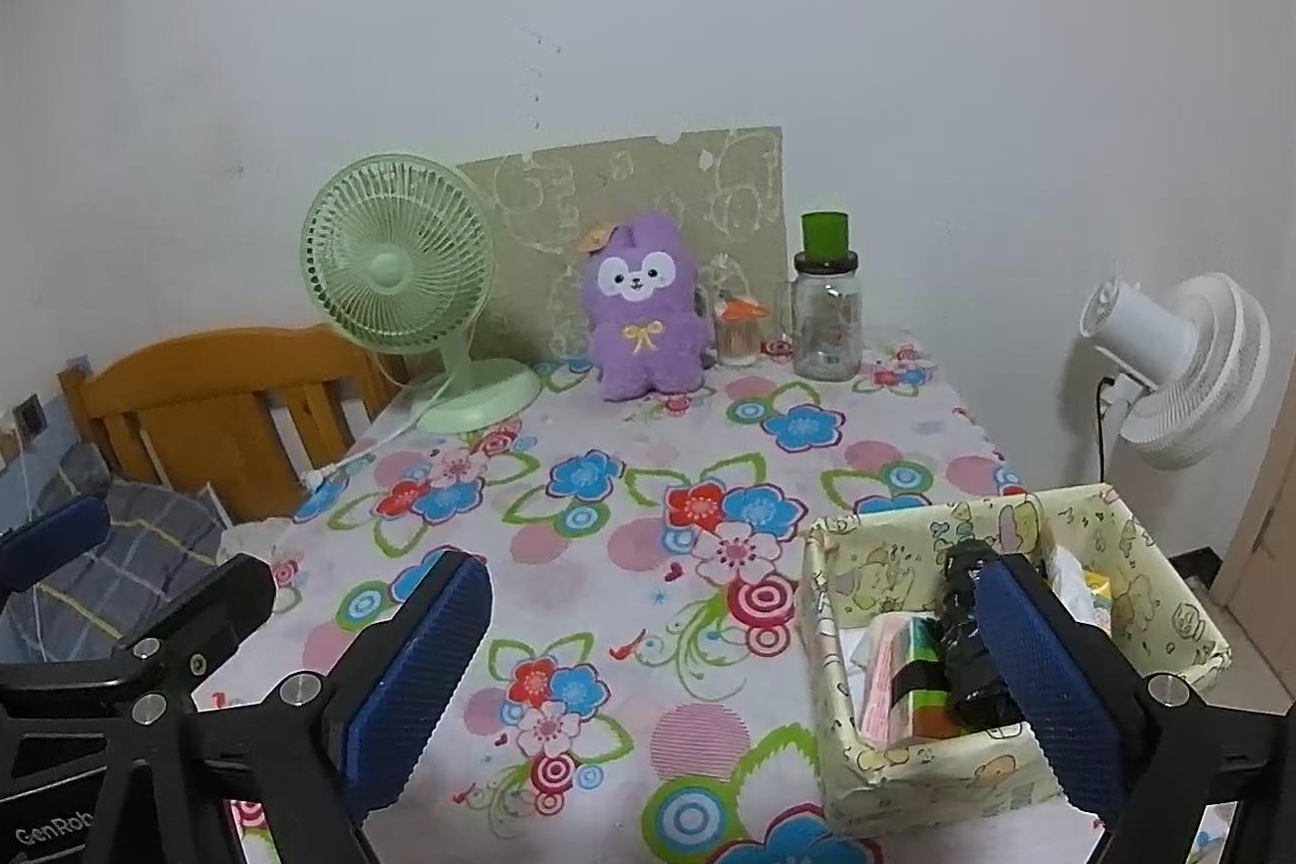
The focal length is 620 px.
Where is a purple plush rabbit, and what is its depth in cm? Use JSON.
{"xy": [639, 282], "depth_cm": 70.1}
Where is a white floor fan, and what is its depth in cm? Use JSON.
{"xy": [1193, 354], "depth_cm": 65.1}
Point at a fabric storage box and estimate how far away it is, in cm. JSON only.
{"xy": [866, 565], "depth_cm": 34.3}
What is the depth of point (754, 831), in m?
0.26
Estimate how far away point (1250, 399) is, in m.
0.56
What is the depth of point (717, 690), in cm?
34.7
